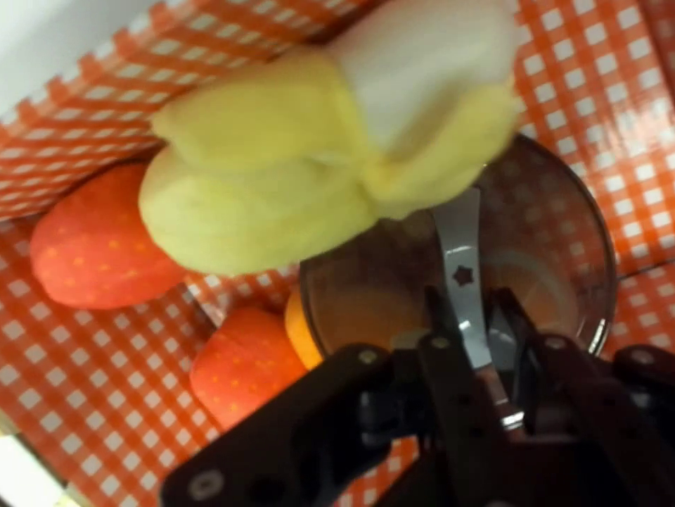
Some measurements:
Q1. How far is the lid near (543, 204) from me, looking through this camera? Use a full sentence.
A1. The lid near (543, 204) lies at roughly 17.6 centimeters from the camera.

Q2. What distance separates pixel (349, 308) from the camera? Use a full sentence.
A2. Along the camera's viewing axis, pixel (349, 308) is 18.6 centimeters out.

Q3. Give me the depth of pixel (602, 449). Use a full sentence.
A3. Pixel (602, 449) is at a depth of 8.2 centimeters.

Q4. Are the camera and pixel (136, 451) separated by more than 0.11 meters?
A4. yes

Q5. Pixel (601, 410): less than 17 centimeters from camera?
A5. yes

